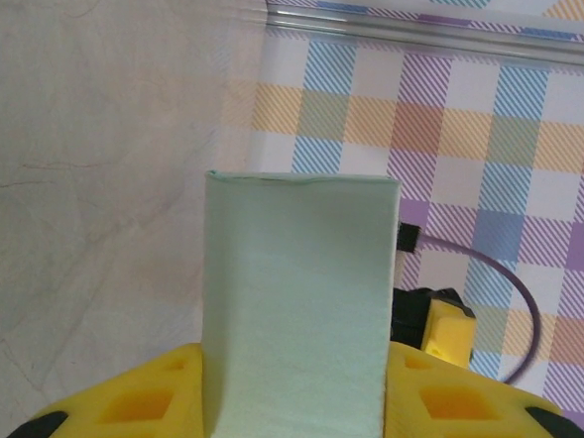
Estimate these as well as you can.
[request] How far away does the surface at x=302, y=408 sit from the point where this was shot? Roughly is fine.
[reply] I'd estimate 0.08 metres.
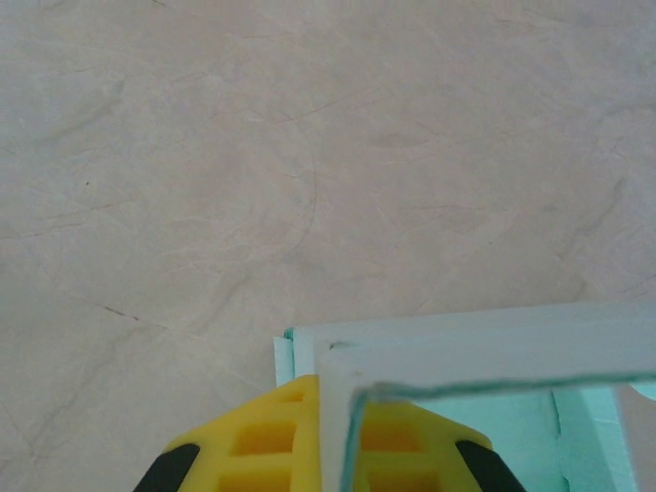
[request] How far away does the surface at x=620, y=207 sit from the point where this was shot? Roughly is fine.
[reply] I'd estimate 0.29 metres.
